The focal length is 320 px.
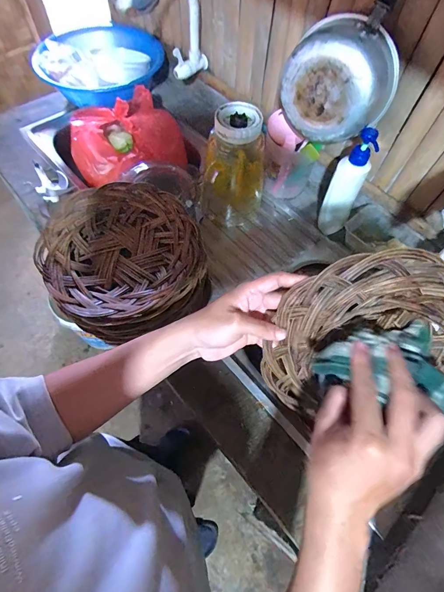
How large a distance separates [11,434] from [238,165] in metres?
0.570

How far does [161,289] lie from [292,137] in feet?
1.448

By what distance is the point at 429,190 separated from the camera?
0.636 m

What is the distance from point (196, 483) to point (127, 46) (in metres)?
1.584

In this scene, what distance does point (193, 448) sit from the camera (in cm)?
134.7

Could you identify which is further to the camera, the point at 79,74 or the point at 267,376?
the point at 79,74

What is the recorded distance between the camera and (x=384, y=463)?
245mm

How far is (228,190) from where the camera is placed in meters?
0.693

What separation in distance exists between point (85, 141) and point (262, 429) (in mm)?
738

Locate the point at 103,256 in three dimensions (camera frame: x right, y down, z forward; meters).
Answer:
(-0.193, -0.065, 0.519)

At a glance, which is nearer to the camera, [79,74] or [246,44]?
[246,44]

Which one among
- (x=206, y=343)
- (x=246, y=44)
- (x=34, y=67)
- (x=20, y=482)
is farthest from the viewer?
(x=34, y=67)

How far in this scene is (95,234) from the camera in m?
0.536

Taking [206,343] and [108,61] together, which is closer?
[206,343]

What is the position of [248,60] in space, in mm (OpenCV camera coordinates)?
(68, -601, 795)

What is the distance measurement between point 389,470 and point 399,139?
0.623 m

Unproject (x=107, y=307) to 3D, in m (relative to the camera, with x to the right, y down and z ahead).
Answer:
(-0.168, 0.016, 0.467)

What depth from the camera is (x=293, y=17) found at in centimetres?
62.7

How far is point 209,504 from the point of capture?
50.20 inches

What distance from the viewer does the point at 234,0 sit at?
2.343ft

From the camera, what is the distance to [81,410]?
1.207 feet

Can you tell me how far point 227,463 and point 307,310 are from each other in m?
1.193

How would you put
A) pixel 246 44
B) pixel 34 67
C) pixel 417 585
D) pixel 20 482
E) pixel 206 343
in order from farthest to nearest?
pixel 34 67
pixel 246 44
pixel 417 585
pixel 206 343
pixel 20 482
